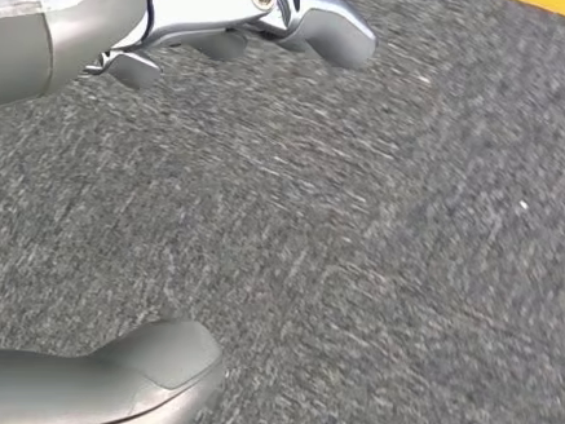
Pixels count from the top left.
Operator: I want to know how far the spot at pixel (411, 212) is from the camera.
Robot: 66.0 centimeters
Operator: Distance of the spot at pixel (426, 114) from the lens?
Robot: 68.2 centimeters
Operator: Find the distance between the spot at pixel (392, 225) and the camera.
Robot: 65.7 centimeters
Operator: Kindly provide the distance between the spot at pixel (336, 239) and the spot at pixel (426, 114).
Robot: 18.7 centimeters
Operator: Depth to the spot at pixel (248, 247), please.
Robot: 65.5 centimeters
